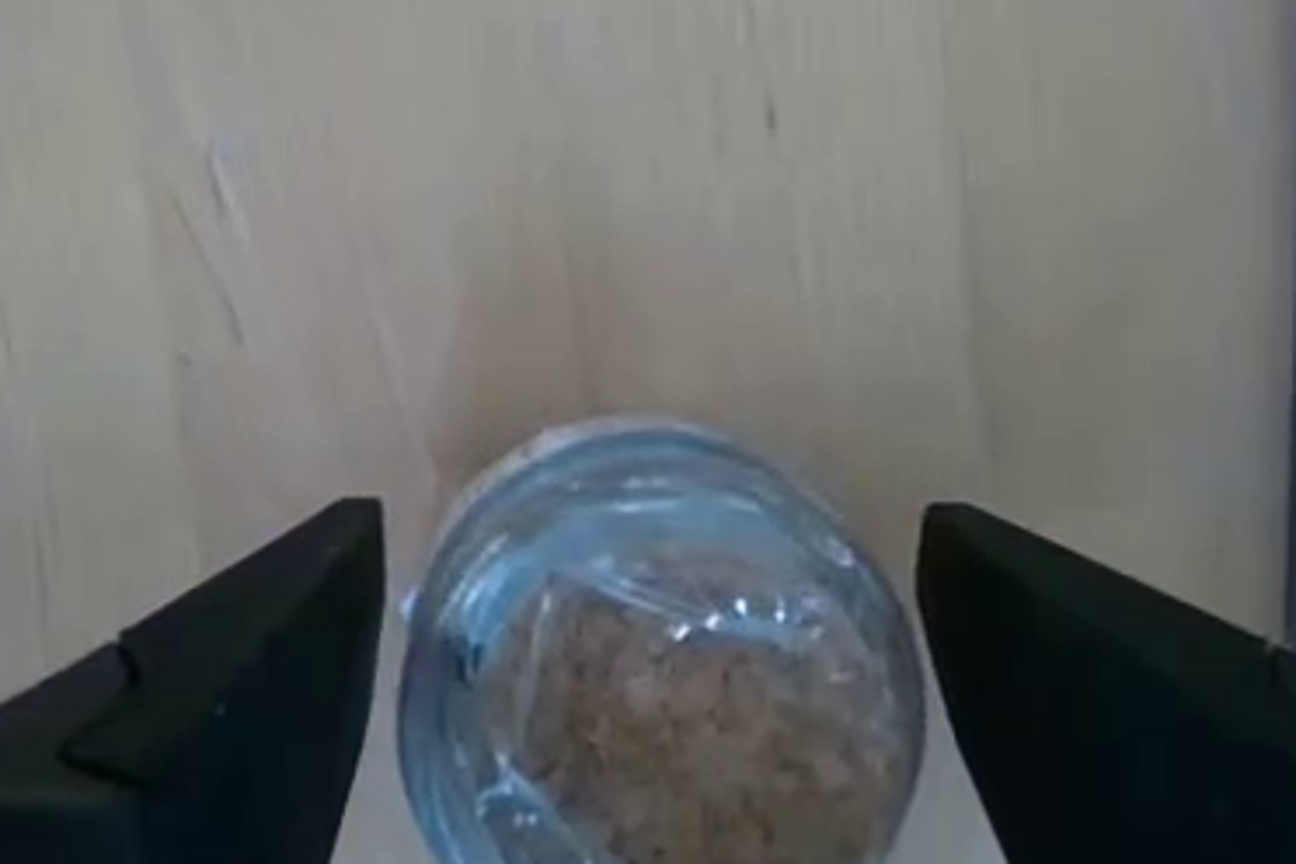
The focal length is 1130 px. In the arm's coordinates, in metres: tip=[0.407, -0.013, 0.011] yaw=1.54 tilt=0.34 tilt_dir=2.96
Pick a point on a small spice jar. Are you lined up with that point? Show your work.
Small spice jar: at (660, 674)
Spot straight below the gripper: (666, 552)
Offset right in the picture ≈ -0.004 m
Offset up in the picture ≈ -0.005 m
Picture right, in the arm's axes = (cos(yaw), sin(yaw)) = (cos(1.54), sin(1.54)) = (0.031, 1.000)
Picture up, in the arm's axes = (-sin(yaw), cos(yaw)) = (-1.000, 0.031)
Move = offset right × picture right + offset up × picture up = -0.004 × (0.031, 1.000) + (-0.005) × (-1.000, 0.031) = (0.005, -0.004) m
Goal = tip + move = (0.407, -0.013) + (0.005, -0.004) = (0.412, -0.017) m
Distance to move = √(0.005² + (-0.004)²) = 0.006 m
Lined up (within 0.02 m)? 0.006 < 0.02, so yes
